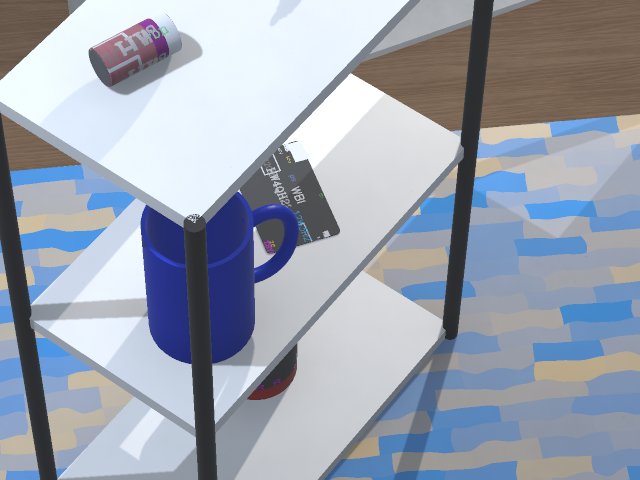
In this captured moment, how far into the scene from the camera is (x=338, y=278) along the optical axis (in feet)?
5.357

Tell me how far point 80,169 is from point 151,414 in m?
0.255

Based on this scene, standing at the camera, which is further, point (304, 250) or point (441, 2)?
point (441, 2)

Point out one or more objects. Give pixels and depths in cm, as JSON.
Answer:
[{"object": "battery", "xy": [135, 49], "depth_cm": 141.1}, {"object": "mug", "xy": [223, 275], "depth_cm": 151.3}]

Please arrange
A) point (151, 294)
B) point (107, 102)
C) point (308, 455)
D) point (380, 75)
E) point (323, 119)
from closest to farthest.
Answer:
1. point (107, 102)
2. point (151, 294)
3. point (323, 119)
4. point (308, 455)
5. point (380, 75)

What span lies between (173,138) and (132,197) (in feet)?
1.902

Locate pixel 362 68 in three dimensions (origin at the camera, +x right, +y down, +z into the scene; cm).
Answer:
(5.6, -22.7, 316.0)

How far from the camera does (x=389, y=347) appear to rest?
1.882m

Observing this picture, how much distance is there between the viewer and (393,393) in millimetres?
1861

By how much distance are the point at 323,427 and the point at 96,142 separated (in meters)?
0.500

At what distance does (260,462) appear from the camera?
182.0cm

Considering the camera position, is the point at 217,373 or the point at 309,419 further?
the point at 309,419

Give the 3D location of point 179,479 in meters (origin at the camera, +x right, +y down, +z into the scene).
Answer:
(-0.106, 0.181, 1.810)

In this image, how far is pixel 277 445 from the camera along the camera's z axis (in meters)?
1.829

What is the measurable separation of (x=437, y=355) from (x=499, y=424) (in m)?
0.078

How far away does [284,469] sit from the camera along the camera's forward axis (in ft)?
5.960

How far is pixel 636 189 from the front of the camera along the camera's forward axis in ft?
6.526

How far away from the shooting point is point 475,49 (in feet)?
5.281
